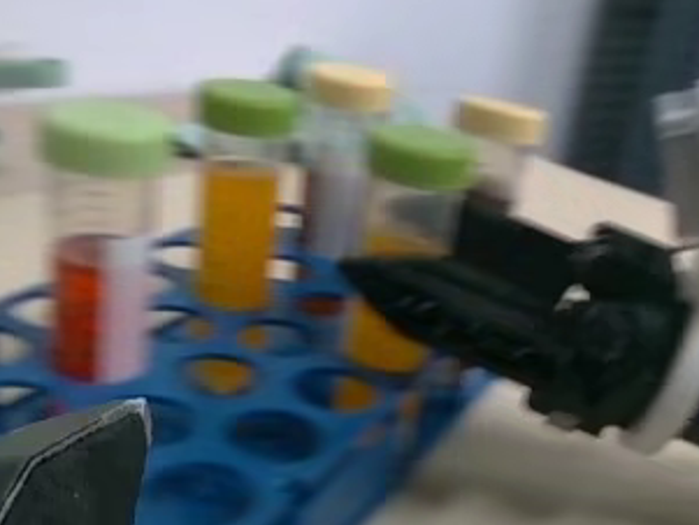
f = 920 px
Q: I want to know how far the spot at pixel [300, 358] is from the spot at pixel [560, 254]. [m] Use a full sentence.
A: A straight line from the spot at pixel [300, 358] to the spot at pixel [560, 254] would be 0.103 m long.
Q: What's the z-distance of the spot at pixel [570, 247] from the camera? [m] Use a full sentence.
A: Seen from the camera, the spot at pixel [570, 247] lies at a depth of 0.329 m.
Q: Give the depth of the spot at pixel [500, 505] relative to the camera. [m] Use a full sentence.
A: Measured from the camera, the spot at pixel [500, 505] is 0.311 m away.
